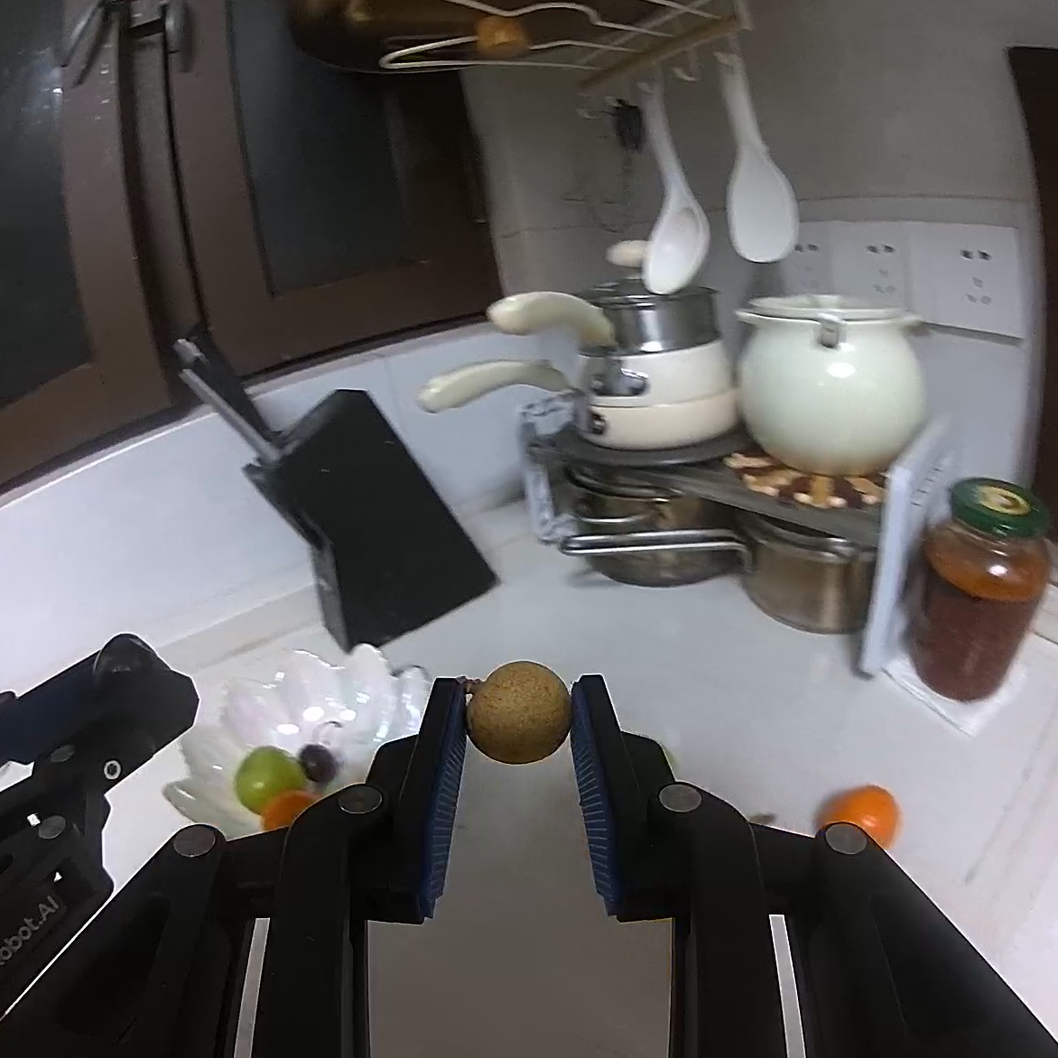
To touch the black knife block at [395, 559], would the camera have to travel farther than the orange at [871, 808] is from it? yes
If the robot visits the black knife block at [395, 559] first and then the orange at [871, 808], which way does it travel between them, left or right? right
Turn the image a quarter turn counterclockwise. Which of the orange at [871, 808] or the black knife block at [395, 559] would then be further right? the orange
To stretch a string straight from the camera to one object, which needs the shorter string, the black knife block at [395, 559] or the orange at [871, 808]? the orange
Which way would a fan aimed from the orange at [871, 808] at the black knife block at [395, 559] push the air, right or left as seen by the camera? left
